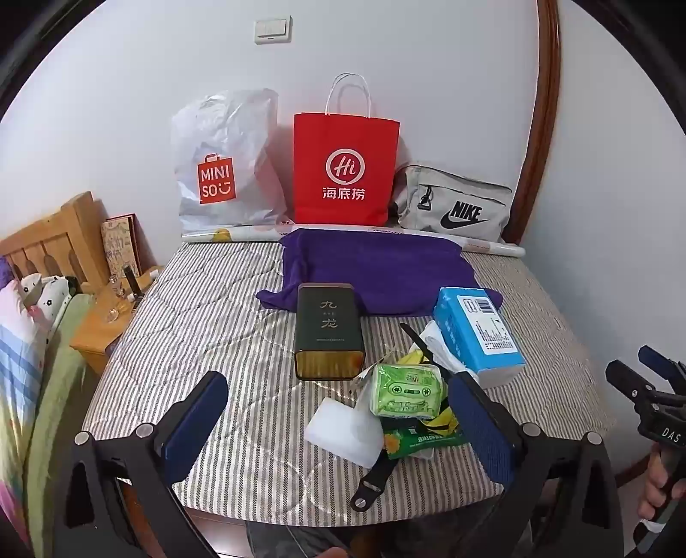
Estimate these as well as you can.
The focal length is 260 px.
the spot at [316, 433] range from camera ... 241 mm.
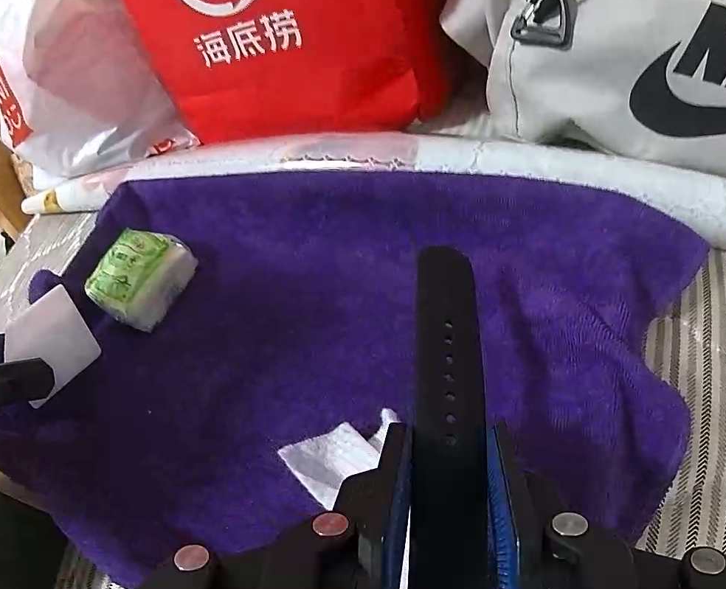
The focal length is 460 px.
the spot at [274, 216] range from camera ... 254 mm.
